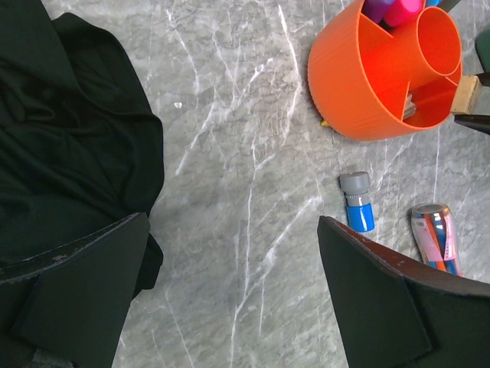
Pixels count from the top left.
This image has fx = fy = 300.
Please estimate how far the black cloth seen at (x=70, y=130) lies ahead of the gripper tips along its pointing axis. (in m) 0.095 m
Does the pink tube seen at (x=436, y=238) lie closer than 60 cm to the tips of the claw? yes
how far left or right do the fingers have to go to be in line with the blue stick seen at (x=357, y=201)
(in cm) right 13.4 cm
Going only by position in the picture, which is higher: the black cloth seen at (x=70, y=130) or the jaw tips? the black cloth seen at (x=70, y=130)
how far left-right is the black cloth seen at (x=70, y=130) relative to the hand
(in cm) left 12.9 cm
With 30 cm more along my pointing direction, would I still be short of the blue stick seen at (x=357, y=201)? no
